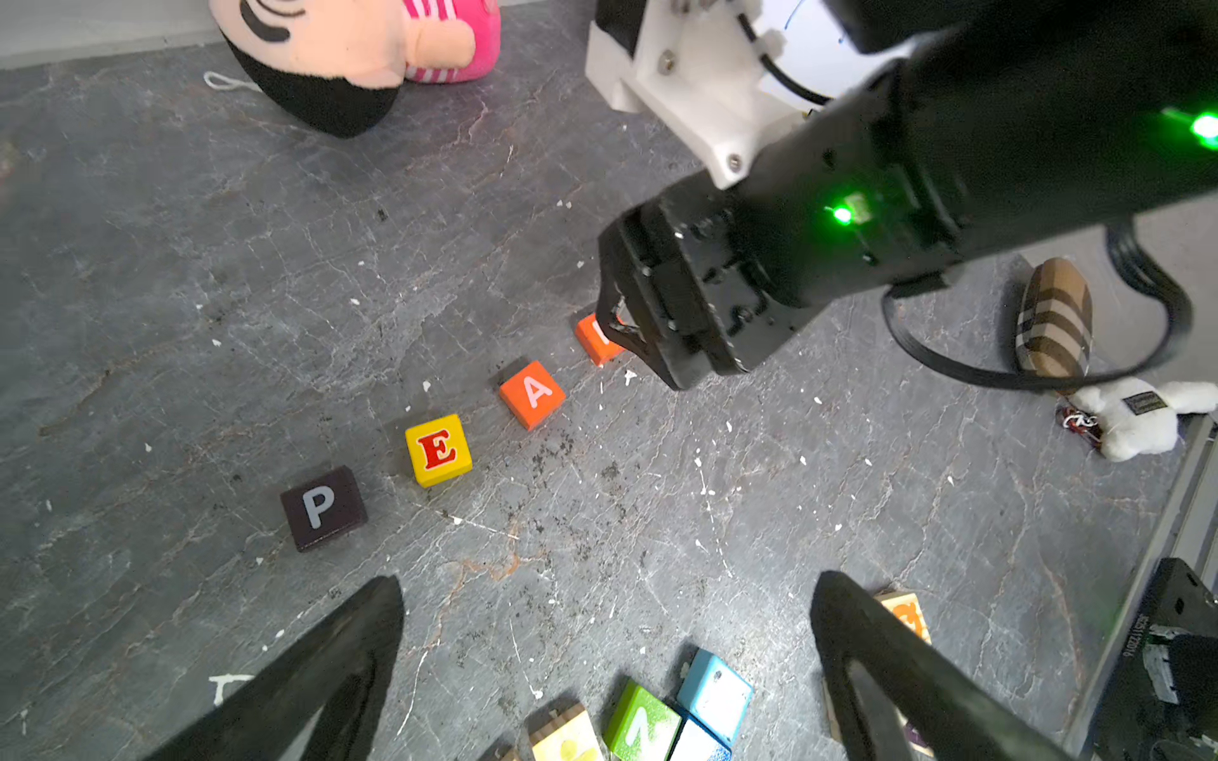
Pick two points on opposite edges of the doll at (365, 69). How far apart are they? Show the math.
Physical size: about 16.2 cm
Edges: (243, 69), (491, 69)
Apparent size = 491 - 243 = 248 px
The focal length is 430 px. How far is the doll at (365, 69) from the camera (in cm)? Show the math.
Depth = focal length * physical size / apparent size = 430 * 16.2 / 248 = 28.1 cm
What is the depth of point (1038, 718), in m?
0.287
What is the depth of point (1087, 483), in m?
0.378
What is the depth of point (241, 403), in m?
0.234
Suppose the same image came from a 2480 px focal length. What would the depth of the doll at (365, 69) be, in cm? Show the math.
Depth = focal length * physical size / apparent size = 2480 * 16.2 / 248 = 162.0 cm
